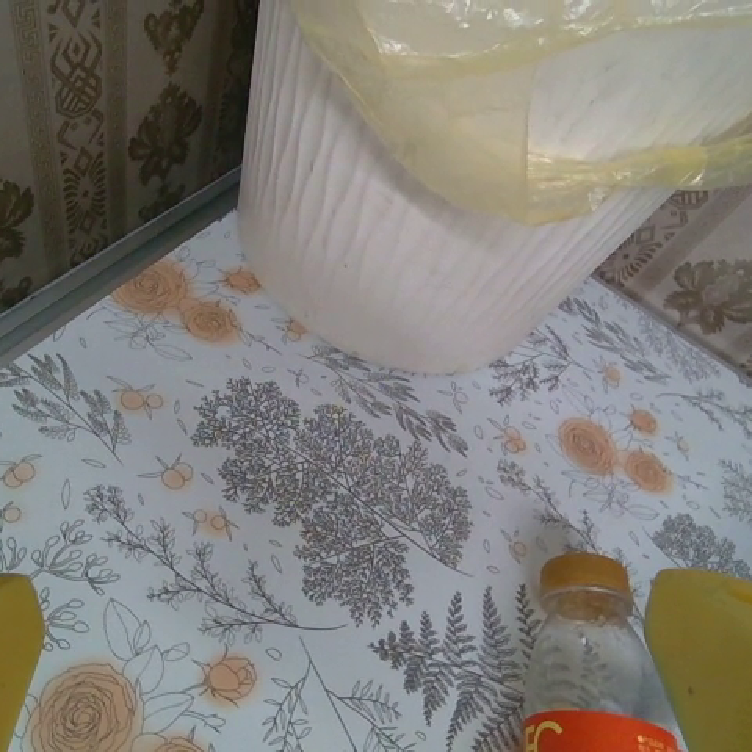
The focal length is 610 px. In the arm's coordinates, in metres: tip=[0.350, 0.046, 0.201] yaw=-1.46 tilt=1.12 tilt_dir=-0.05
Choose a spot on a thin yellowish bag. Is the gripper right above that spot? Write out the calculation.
Thin yellowish bag: at (491, 144)
Spot straight below the gripper: (198, 739)
Offset right in the picture ≈ 0.047 m
Offset up in the picture ≈ 0.135 m
Picture right, in the arm's axes = (cos(yaw), sin(yaw)) = (cos(-1.46), sin(-1.46)) = (0.111, -0.994)
Picture up, in the arm's axes = (-sin(yaw), cos(yaw)) = (0.994, 0.111)
Move = offset right × picture right + offset up × picture up = 0.047 × (0.111, -0.994) + 0.135 × (0.994, 0.111) = (0.139, -0.032) m
New position = tip + move = (0.350, 0.046) + (0.139, -0.032) = (0.489, 0.014) m
Length of the move = √(0.139² + (-0.032)²) = 0.143 m
Lined up (within 0.02 m)? 0.143 ≥ 0.02, so no
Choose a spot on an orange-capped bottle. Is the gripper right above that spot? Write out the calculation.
Orange-capped bottle: at (589, 650)
Spot straight below the gripper: (198, 739)
Offset right in the picture ≈ 0.156 m
Offset up in the picture ≈ 0.031 m
Picture right, in the arm's axes = (cos(yaw), sin(yaw)) = (cos(-1.46), sin(-1.46)) = (0.111, -0.994)
Picture up, in the arm's axes = (-sin(yaw), cos(yaw)) = (0.994, 0.111)
Move = offset right × picture right + offset up × picture up = 0.156 × (0.111, -0.994) + 0.031 × (0.994, 0.111) = (0.048, -0.152) m
New position = tip + move = (0.350, 0.046) + (0.048, -0.152) = (0.398, -0.106) m
Length of the move = √(0.048² + (-0.152)²) = 0.159 m
Lined up (within 0.02 m)? 0.159 ≥ 0.02, so no
